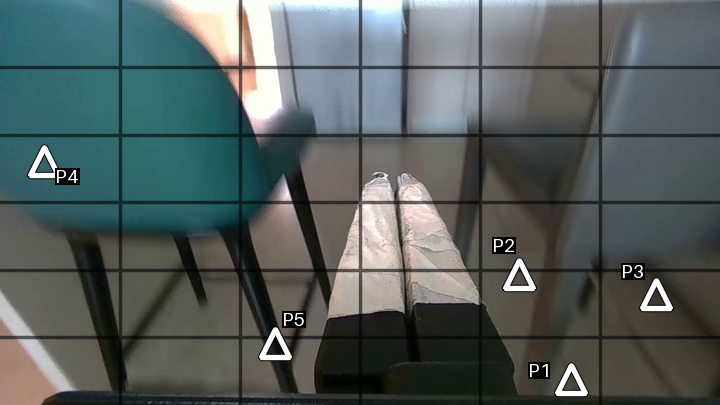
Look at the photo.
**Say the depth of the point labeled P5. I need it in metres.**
0.651 metres

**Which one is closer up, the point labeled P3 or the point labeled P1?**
the point labeled P1

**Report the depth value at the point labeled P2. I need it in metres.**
1.177 metres

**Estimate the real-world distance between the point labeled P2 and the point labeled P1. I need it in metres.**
0.366 metres

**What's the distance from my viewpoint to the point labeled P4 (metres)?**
0.426 metres

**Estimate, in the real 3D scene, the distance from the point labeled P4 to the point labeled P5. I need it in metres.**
0.435 metres

